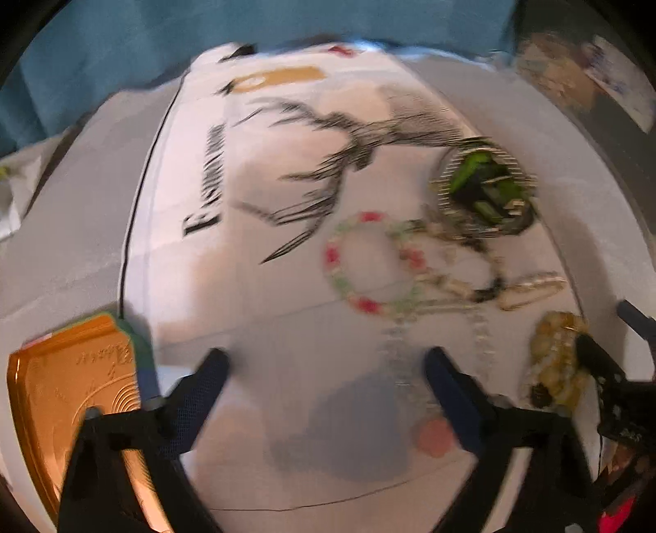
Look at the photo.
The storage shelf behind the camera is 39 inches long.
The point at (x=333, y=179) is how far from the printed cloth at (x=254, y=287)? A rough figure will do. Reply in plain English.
The distance of the printed cloth at (x=254, y=287) from the point at (x=333, y=179) is about 85 mm.

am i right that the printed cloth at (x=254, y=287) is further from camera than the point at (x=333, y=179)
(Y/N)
N.

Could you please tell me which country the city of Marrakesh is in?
Marrakesh is in Morocco.

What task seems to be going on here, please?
A gripper seems to be positioned over a cloth with jewellery on it, perhaps to pick up or arrange the items, though the exact task isn't clear.

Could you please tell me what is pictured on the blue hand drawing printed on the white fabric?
The drawing of the hands is actually black, not blue, and it shows thin, skeletal-looking fingers.

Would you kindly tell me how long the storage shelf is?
The storage shelf is 39 inches long.

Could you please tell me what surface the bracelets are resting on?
A white printed cloth

